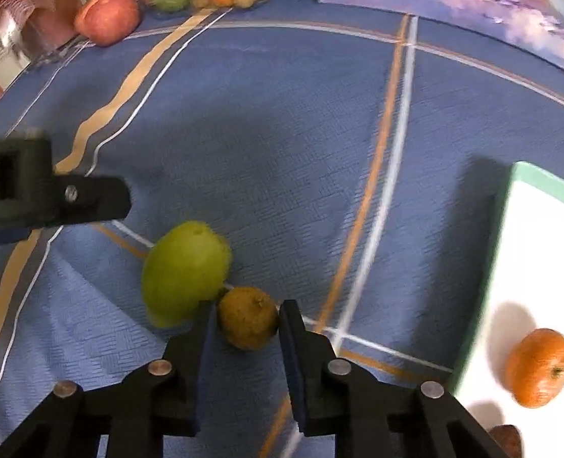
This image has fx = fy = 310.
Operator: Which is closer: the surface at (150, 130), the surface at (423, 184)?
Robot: the surface at (423, 184)
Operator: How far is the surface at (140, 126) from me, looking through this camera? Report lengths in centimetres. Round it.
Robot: 21cm
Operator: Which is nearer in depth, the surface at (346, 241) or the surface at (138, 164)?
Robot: the surface at (346, 241)
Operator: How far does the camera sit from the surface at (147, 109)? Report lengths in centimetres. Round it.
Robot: 21cm
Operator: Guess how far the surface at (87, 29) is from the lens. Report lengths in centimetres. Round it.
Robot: 27cm
